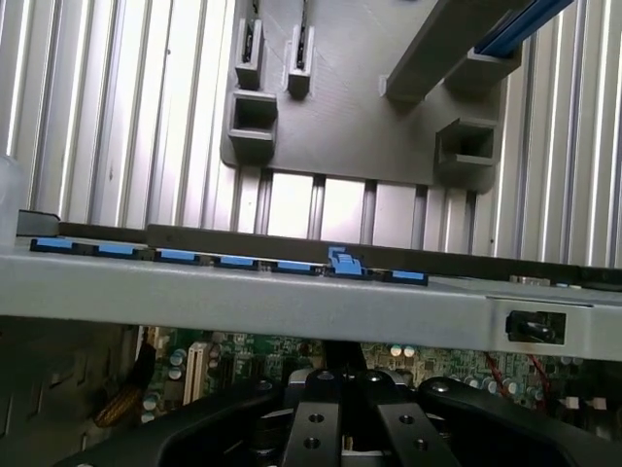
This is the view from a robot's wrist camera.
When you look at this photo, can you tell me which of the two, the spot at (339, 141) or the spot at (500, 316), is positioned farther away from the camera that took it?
I'd go with the spot at (339, 141).
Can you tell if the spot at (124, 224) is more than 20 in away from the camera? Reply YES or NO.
NO
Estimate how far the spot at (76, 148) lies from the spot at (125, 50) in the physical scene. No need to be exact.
That's roughly 3 in.
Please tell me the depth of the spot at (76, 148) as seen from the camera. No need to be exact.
11 in or so.
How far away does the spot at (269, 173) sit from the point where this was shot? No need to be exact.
About 11 in from the camera.
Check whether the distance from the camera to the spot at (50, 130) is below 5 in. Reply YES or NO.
NO
